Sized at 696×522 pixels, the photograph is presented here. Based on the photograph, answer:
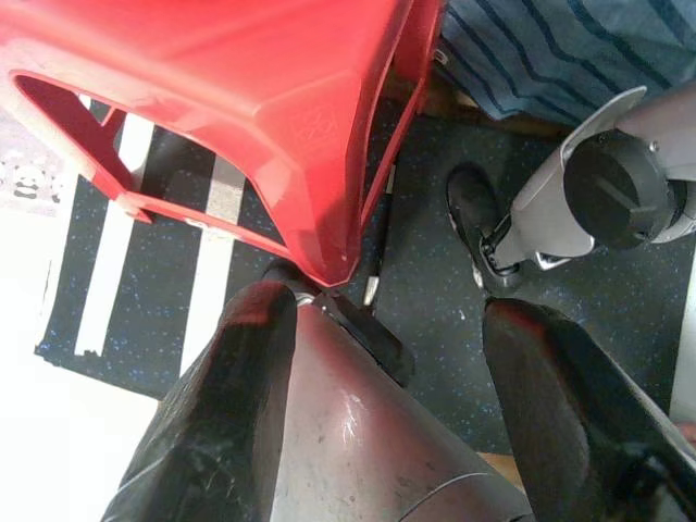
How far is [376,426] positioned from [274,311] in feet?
0.242

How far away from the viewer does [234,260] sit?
0.661 m

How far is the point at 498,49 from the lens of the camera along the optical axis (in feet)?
1.676

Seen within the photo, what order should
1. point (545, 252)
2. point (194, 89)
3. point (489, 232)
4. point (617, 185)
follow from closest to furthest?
point (194, 89) → point (617, 185) → point (545, 252) → point (489, 232)

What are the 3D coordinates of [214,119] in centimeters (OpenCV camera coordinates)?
(-6.6, -6.9, 21.7)

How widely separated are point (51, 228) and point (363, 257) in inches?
17.82

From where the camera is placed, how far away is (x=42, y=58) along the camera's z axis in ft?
0.728

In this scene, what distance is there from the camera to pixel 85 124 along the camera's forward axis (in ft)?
1.447

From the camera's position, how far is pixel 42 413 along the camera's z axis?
64.9 cm

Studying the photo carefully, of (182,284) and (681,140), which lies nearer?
(681,140)

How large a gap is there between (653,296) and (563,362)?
0.770 meters

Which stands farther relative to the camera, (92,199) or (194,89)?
(92,199)

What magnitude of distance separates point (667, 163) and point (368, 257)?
0.448 metres

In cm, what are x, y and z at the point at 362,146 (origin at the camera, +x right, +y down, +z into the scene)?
(0.8, -7.3, 28.9)

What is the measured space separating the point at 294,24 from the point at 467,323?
56.8 centimetres

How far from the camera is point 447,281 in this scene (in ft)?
2.240

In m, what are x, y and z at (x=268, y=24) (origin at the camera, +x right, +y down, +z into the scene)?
(-0.036, -0.104, 0.197)

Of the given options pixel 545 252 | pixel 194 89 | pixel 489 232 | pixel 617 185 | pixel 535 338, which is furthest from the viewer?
pixel 489 232

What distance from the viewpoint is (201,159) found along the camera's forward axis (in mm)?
662

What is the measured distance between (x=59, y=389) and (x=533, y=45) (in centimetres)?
77.3

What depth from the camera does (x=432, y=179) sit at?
67.6 cm

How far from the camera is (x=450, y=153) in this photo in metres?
0.676

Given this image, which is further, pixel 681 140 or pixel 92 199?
pixel 92 199
